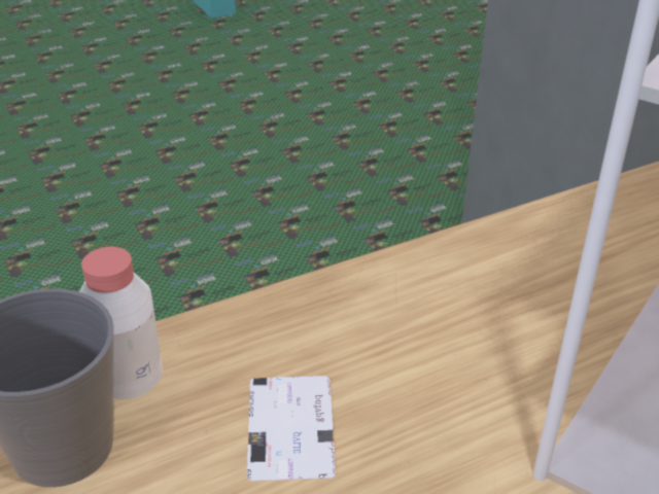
At what distance from the camera does the surface at (x=492, y=353) appear?
a) 62.1 cm b) 15.0 cm c) 30.5 cm
Answer: a
The cup at (x=68, y=411) from the bottle at (x=128, y=319), distance?
a) 14.3 cm b) 25.3 cm c) 8.0 cm d) 4.5 cm
Answer: c
Please tell me the depth of the cup at (x=68, y=411) as seen from the camera.
a) 48.3 cm b) 24.3 cm
Answer: a
What's the z-distance of the card at (x=290, y=429) from the camera?
a) 56.3 cm b) 36.8 cm c) 86.1 cm
Answer: a
Let me know the depth of the bottle at (x=128, y=319).
a) 28.5 cm b) 54.7 cm c) 201.0 cm d) 104.8 cm
Answer: b
